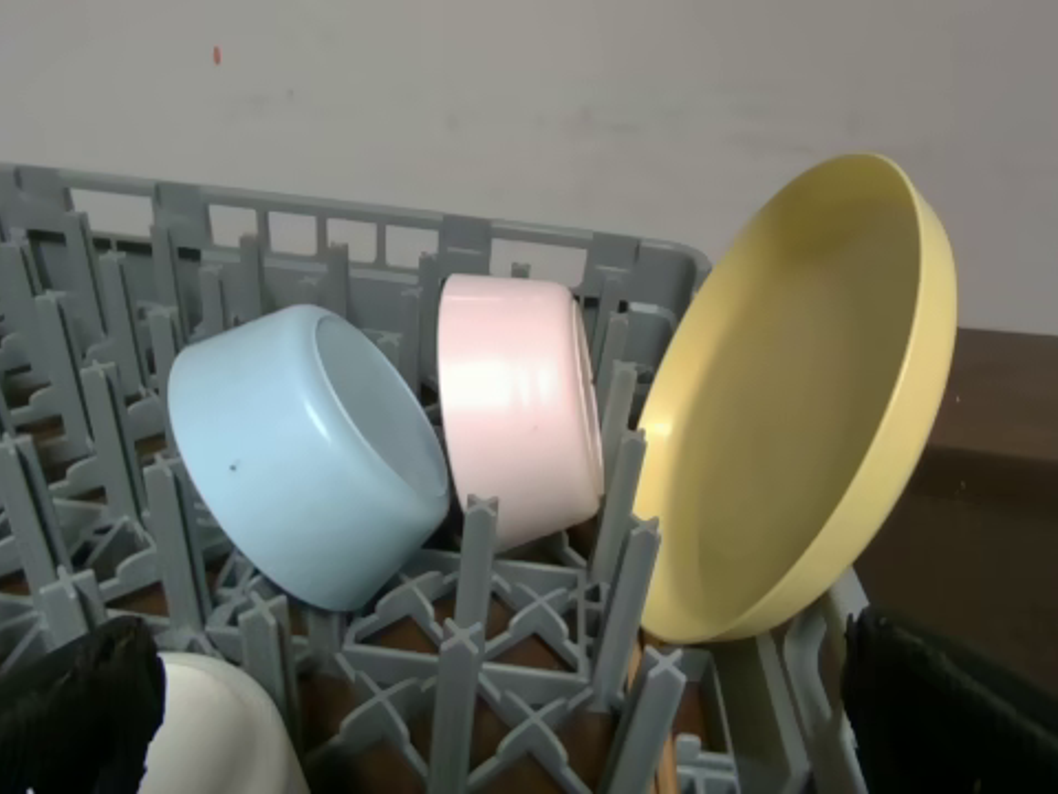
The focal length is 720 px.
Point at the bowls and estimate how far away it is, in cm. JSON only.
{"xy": [318, 451], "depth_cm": 22.5}
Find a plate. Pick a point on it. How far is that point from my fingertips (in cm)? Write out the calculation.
Where the fingertips would meet: at (485, 651), depth ≈ 9.5 cm
Plate: at (801, 398), depth ≈ 26.9 cm
Forward = object depth - fingertip depth = 26.9 - 9.5 = 17.4 cm
Right of the fingertips ≈ 11.7 cm
Down from the fingertips ≈ -3.4 cm
Distance = √(forward² + right² + down²) = √(17.4² + 11.7² + (-3.4)²) = 21.2 cm
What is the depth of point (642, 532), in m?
0.227
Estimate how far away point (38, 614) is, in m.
0.271
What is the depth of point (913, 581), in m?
0.348
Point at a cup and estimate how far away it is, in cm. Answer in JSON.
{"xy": [223, 728], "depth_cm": 13.8}
